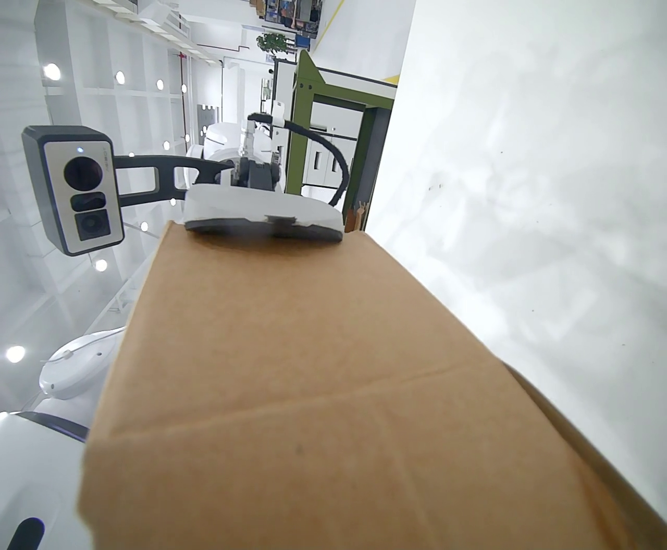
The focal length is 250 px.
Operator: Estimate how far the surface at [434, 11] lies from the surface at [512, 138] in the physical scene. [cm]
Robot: 26.7 centimeters.
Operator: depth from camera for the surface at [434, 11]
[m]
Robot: 0.323 meters.
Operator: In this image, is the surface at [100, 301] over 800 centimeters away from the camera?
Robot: No.
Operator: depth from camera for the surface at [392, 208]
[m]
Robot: 0.452 meters.
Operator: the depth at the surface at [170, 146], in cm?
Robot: 580.8 centimeters.
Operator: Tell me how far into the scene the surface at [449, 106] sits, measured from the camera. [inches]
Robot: 11.9 inches.
